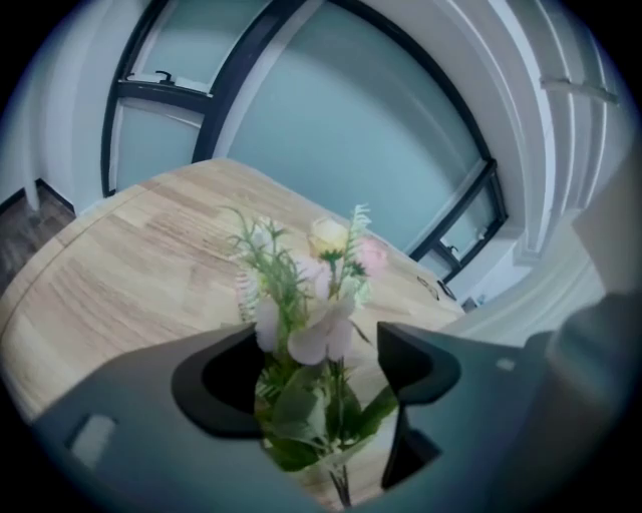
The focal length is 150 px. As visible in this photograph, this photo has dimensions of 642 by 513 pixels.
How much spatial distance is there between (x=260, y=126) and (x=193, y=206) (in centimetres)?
73.6

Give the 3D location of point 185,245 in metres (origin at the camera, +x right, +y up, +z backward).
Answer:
(-0.170, 0.008, -0.149)

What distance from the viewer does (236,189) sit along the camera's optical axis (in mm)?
318

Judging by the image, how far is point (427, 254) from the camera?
1428mm

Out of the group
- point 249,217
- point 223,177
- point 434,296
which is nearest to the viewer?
point 249,217

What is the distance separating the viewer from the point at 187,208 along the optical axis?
188mm

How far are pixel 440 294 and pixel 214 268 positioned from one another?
3.011ft

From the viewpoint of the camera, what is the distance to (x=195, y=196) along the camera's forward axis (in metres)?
0.219

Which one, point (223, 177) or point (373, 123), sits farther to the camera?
point (373, 123)

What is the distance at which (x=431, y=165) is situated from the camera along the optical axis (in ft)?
2.782

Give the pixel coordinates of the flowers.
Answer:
(316, 311)

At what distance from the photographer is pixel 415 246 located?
128.3 cm

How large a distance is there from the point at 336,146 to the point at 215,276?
881mm

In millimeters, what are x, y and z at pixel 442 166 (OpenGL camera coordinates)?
(877, 631, -853)

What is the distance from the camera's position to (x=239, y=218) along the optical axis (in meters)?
0.249

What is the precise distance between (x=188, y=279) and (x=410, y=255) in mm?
1531

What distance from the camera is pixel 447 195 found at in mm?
1010

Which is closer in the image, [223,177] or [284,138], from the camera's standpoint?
[223,177]
